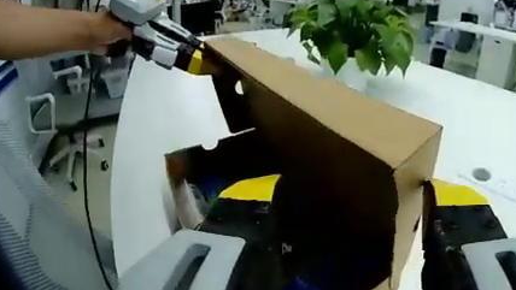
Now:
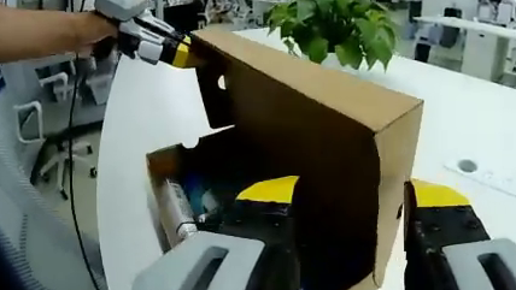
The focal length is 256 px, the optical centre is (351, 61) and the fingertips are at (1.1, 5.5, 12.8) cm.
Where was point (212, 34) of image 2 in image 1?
[227, 44]
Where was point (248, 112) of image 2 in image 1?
[267, 118]
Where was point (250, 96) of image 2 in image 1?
[267, 104]
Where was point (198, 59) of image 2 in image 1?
[213, 66]
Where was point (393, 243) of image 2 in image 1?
[408, 254]
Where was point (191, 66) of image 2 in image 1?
[206, 73]
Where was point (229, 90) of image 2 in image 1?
[247, 96]
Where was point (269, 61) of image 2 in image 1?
[283, 77]
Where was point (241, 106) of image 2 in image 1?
[259, 111]
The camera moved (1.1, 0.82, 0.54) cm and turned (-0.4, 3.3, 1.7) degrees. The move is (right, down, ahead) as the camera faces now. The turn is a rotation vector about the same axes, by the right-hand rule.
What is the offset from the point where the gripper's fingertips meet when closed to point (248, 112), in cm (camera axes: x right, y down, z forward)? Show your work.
In image 1: (267, 118)
Lens distortion: small
Without the rotation = (267, 118) rotated by (0.4, -3.3, -1.7) degrees = (252, 120)
Parallax in y = 120 - 112 = 8 px, too small to triangulate
Estimated depth ≈ 28.8 cm
Right of the camera ≈ -12.4 cm
Down from the camera ≈ 6.2 cm
From the fingertips = (right, down, depth) - fingertips = (-12.4, 6.2, 28.8) - (1.1, 5.5, 12.8) = (-13.5, 0.7, 16.0) cm
Between the fingers? no
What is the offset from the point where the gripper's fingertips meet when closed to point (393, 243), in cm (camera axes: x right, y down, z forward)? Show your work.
In image 1: (408, 254)
Lens distortion: too large to triangulate
Estimated depth ≈ 16.1 cm
Right of the camera ≈ 3.2 cm
Down from the camera ≈ 14.3 cm
From the fingertips = (right, down, depth) - fingertips = (3.2, 14.3, 16.1) - (1.1, 5.5, 12.8) = (2.1, 8.8, 3.3) cm
Between the fingers? no
